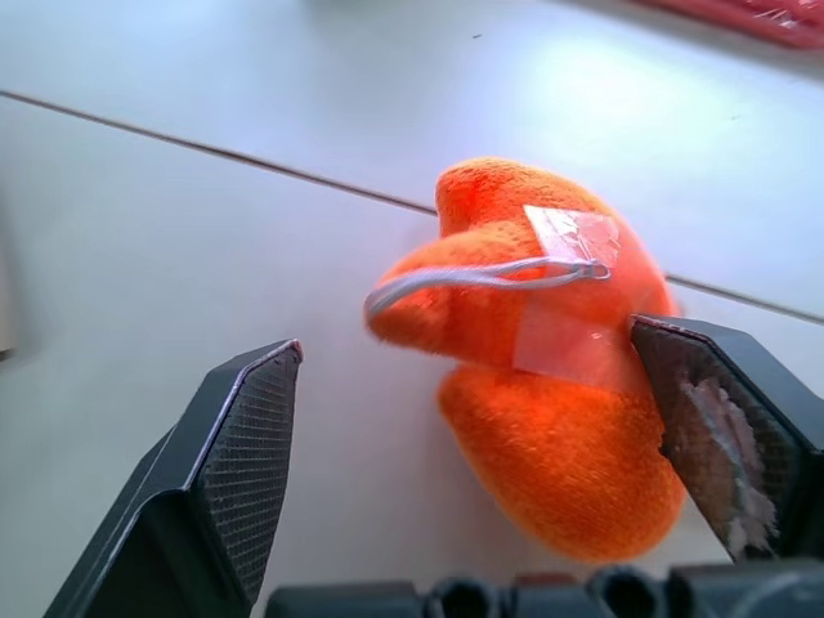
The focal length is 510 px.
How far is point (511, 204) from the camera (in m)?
0.116
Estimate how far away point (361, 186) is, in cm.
17.8
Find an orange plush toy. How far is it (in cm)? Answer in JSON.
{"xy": [561, 440], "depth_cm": 9.4}
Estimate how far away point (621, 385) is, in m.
0.099
